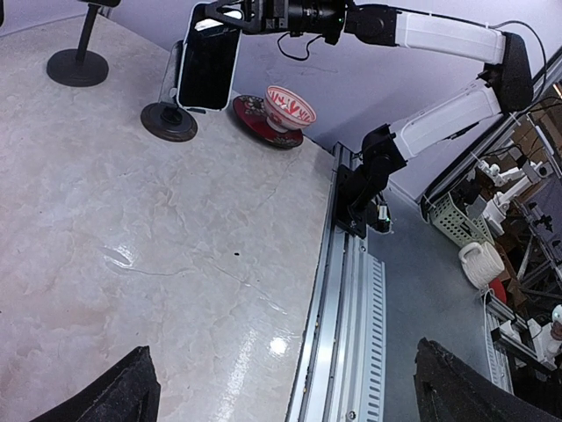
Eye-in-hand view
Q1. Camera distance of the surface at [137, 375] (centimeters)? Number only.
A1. 8.0

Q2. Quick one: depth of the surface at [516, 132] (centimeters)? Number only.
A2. 59.7

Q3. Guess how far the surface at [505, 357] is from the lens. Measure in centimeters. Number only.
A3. 55.6

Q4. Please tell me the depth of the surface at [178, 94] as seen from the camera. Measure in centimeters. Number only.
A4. 37.9

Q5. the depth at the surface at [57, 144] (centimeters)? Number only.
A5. 30.5

